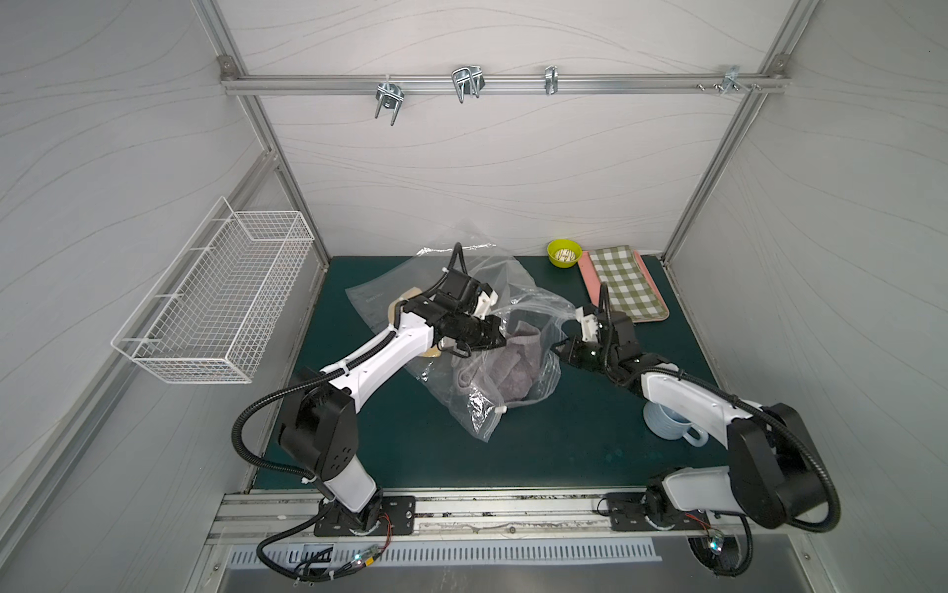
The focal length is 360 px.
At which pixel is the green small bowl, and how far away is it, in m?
(563, 253), 1.213 m
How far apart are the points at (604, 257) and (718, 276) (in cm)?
44.4
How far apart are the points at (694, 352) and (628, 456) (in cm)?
38.9
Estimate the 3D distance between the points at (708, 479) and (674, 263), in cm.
87.8
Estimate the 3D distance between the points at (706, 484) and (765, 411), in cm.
16.5
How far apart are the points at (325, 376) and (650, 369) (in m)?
0.503
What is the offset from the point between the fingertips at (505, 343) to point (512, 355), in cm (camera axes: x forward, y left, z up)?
3.1, -1.8, -3.3
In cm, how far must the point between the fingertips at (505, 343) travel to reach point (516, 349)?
5.3
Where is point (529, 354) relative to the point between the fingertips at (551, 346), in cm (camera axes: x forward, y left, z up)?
-0.6, 5.7, -1.7
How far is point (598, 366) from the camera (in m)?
0.756
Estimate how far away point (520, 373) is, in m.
0.872
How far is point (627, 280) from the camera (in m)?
1.173
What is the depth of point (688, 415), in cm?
55.5
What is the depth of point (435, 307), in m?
0.639
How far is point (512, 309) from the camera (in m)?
0.806
